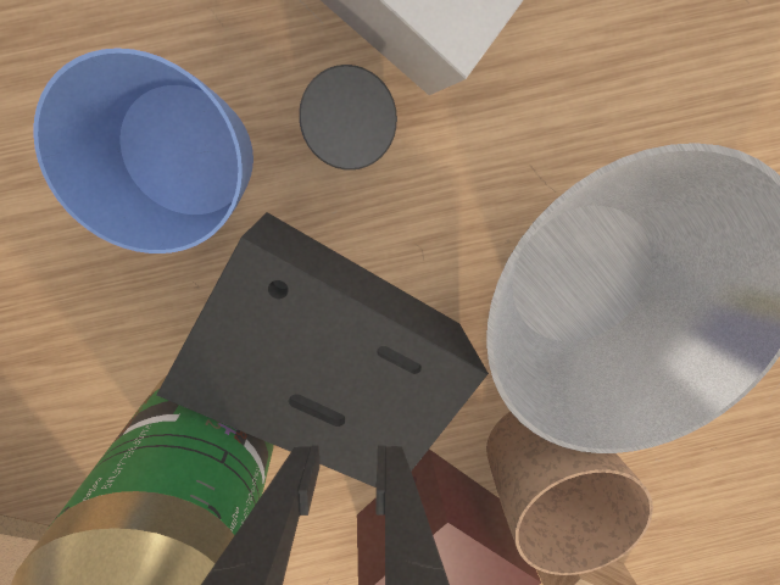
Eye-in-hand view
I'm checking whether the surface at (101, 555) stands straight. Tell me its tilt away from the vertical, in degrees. 37
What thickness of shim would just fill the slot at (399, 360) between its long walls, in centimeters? 0.5
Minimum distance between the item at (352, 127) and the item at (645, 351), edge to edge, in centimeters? 5.6
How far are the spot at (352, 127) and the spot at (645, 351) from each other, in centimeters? 17.2
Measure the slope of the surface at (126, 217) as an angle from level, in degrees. 83
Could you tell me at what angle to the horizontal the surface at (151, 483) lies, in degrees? 90
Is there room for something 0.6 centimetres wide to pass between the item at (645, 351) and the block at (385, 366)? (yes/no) no
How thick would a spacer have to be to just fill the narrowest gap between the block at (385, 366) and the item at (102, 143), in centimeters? 0.7
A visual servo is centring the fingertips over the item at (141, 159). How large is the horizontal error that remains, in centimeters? 9.4
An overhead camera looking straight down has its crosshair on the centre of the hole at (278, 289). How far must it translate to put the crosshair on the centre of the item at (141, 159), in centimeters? 5.9
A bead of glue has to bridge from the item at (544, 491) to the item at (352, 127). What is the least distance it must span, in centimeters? 15.4
